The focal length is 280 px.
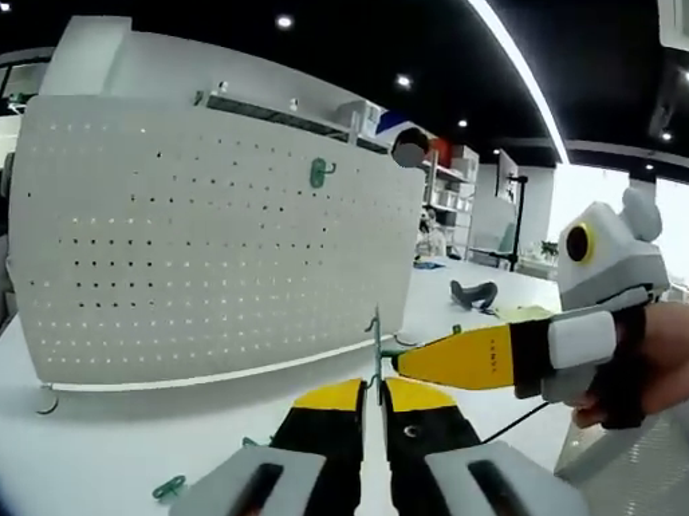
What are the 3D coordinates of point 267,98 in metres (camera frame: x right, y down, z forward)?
(-0.859, -1.686, 2.616)

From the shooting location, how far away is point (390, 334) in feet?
2.035

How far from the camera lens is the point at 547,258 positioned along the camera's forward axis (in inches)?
122.77

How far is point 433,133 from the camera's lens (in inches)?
177.13

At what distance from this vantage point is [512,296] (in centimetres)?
108.6

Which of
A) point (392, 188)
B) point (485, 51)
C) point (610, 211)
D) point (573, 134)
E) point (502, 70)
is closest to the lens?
point (610, 211)

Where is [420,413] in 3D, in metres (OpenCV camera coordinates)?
(0.023, 0.050, 0.078)

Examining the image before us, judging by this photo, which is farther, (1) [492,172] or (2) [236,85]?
(1) [492,172]

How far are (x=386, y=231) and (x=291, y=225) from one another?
204 mm

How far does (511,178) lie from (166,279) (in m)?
2.286

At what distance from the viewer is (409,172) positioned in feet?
1.782

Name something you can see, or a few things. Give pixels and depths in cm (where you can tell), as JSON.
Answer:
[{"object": "thin green wire hook", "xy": [378, 351]}, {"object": "table", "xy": [93, 434]}, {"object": "white pegboard", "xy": [201, 252], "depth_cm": 33.1}]

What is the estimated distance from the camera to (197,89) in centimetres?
211.1

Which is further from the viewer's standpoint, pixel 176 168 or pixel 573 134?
pixel 573 134

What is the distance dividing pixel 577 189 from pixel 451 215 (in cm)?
288.1

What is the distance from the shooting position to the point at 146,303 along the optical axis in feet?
0.961

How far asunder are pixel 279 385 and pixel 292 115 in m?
2.461

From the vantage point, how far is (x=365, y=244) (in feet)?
1.665
